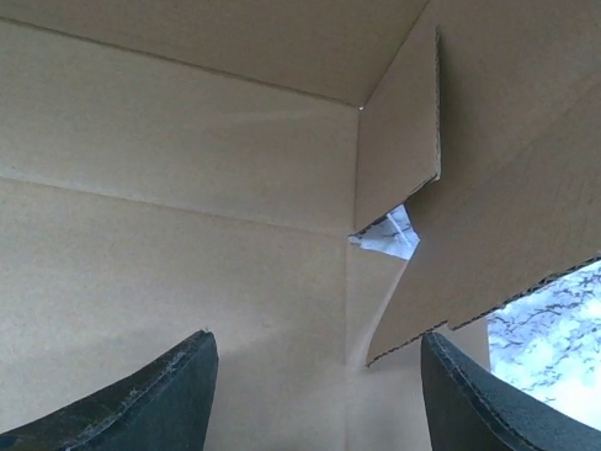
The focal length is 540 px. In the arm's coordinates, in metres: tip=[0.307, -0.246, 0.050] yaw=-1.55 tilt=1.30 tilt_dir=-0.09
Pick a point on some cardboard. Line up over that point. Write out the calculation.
Cardboard: pixel (303, 32)
Where the gripper would land: (280, 371)
Offset right in the picture ≈ -0.008 m (measured parallel to the ground, though from here the point appears right of the landing spot)
Offset up in the picture ≈ 0.112 m
Picture right, in the arm's axes = (cos(yaw), sin(yaw)) = (cos(-1.55), sin(-1.55)) = (0.021, -1.000)
Picture up, in the arm's axes = (-sin(yaw), cos(yaw)) = (1.000, 0.021)
Move = offset right × picture right + offset up × picture up = -0.008 × (0.021, -1.000) + 0.112 × (1.000, 0.021) = (0.112, 0.010) m
New position = tip + move = (0.307, -0.246) + (0.112, 0.010) = (0.419, -0.236) m
Distance to move = √(0.112² + 0.010²) = 0.112 m
Lined up already (within 0.02 m)? 0.112 ≥ 0.02, so no
